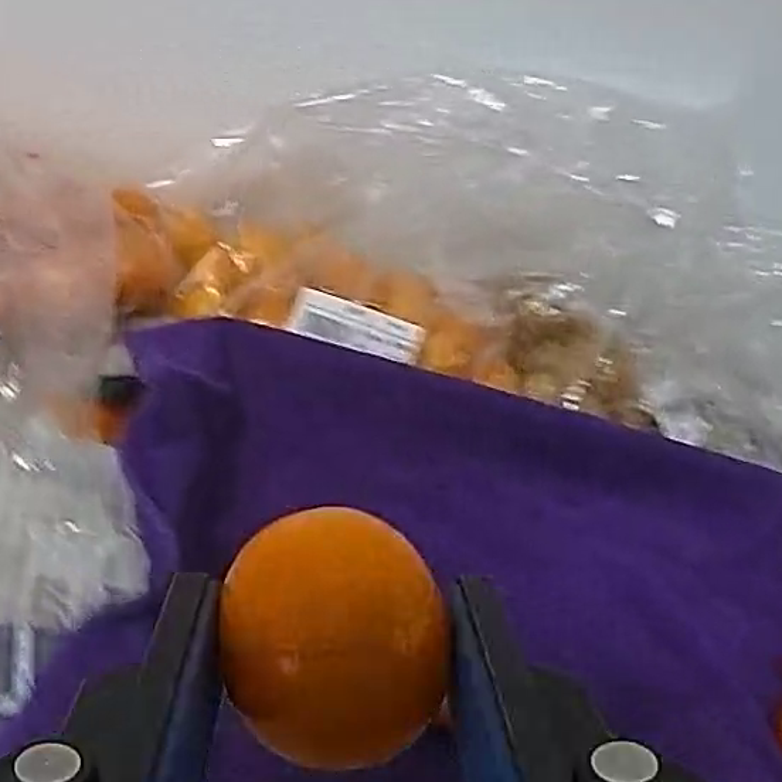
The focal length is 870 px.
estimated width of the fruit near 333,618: 29 millimeters
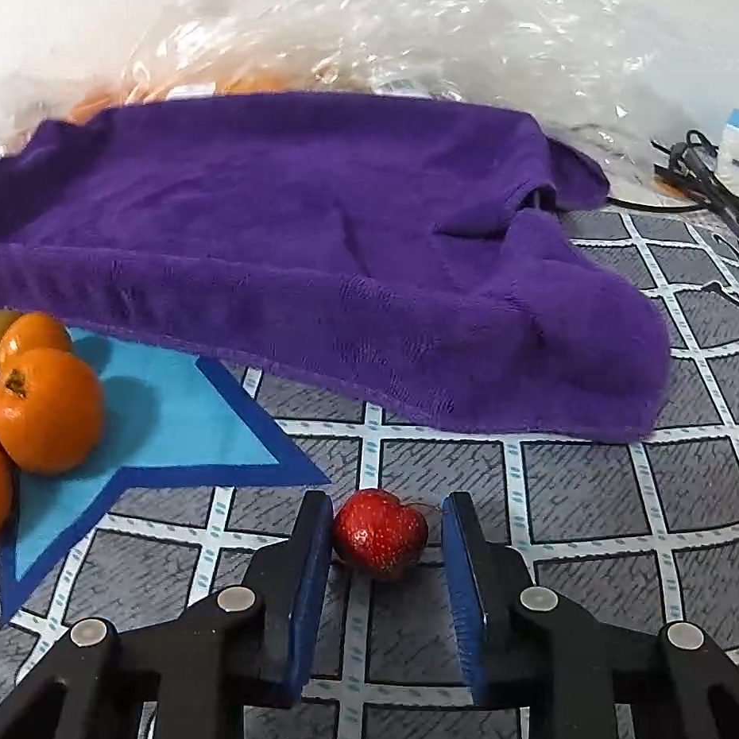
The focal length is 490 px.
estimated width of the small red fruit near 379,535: 22 millimeters
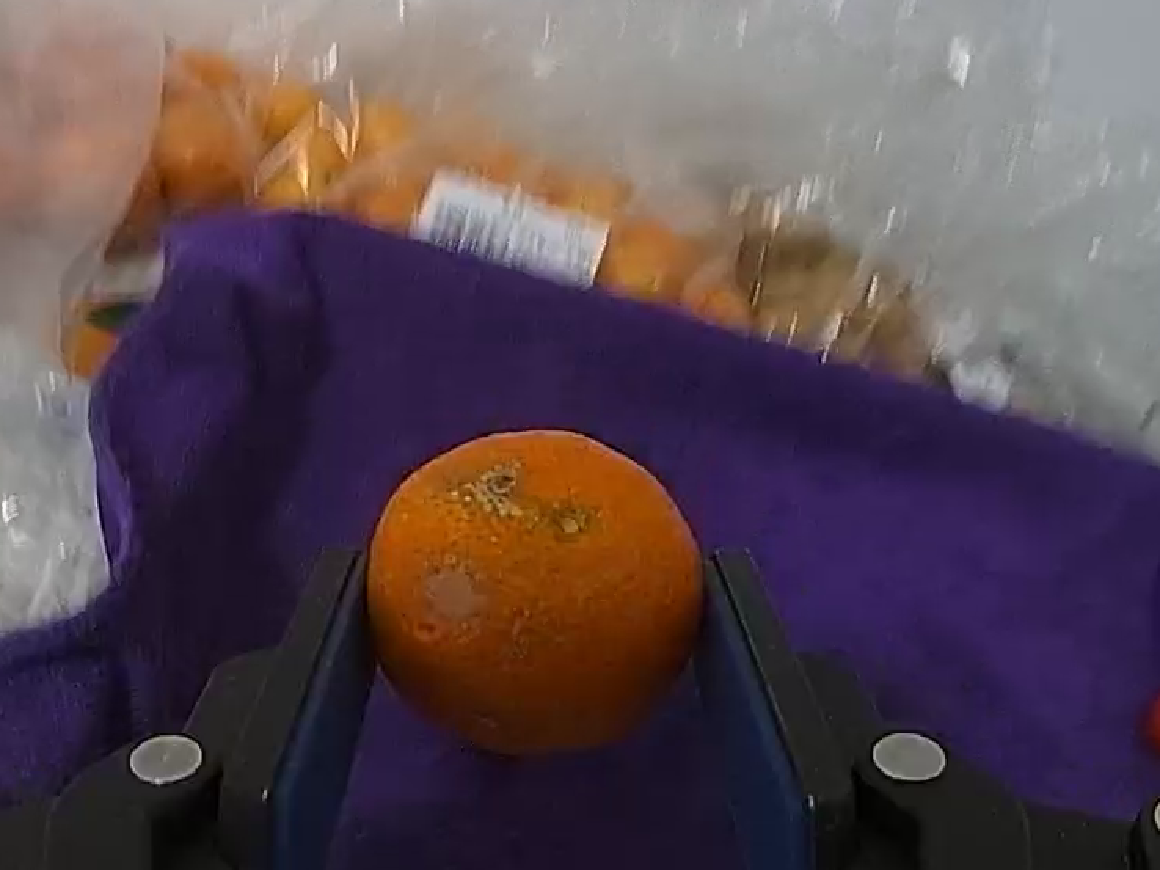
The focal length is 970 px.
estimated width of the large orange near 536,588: 38 millimeters
